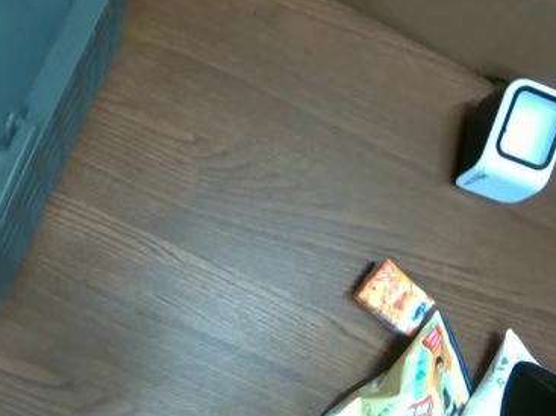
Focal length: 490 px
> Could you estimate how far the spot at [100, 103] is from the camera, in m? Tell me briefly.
From the lens, the spot at [100, 103] is about 0.520 m away.
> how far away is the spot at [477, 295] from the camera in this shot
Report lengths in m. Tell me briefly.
The spot at [477, 295] sits 0.605 m from the camera.
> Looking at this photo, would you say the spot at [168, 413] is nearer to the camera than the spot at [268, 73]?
yes
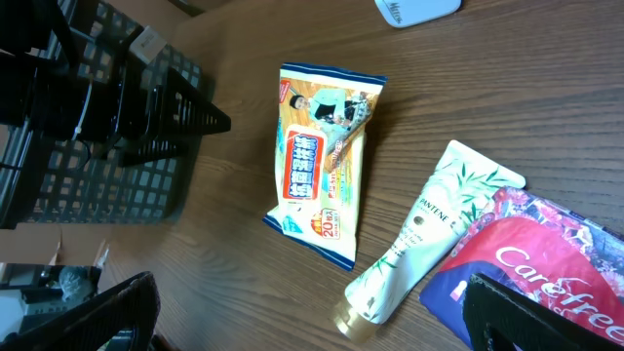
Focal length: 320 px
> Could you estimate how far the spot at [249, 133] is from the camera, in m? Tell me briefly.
From the lens, the spot at [249, 133] is about 0.568 m away.
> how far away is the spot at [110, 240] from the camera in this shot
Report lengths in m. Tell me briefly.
The spot at [110, 240] sits 0.900 m from the camera.
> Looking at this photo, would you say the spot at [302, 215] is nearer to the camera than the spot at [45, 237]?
yes
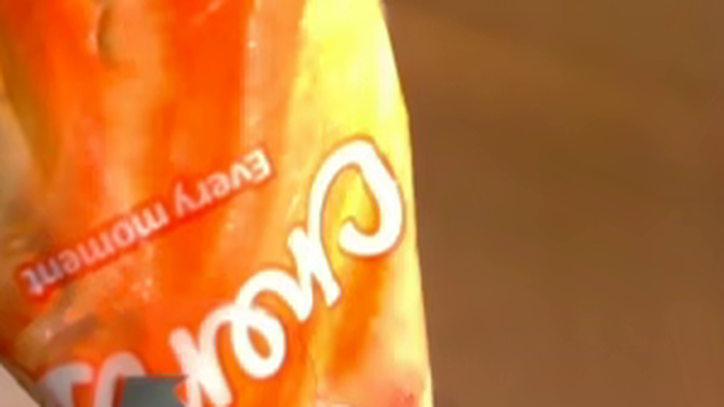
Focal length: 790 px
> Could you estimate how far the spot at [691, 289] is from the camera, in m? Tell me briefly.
From the lens, the spot at [691, 289] is about 0.796 m away.
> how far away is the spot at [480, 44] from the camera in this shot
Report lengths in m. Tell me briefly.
The spot at [480, 44] sits 0.706 m from the camera.
